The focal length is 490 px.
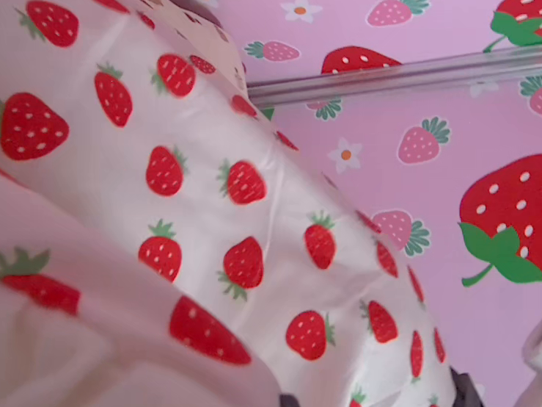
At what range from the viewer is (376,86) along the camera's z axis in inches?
33.37

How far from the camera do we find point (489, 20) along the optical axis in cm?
69.3

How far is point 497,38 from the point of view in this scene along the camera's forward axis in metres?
0.73

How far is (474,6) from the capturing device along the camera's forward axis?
662mm

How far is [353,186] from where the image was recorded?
844 millimetres

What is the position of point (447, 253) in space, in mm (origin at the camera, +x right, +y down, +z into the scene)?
(270, 67, 769)

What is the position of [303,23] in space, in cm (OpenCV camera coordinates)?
(5.0, -26.4, 73.5)

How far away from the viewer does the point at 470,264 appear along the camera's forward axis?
2.473 ft

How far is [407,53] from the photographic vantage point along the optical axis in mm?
797

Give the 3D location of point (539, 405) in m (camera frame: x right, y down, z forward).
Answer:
(0.130, 0.089, 0.252)

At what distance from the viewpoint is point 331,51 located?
80.9 centimetres

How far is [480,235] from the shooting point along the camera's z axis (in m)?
0.76
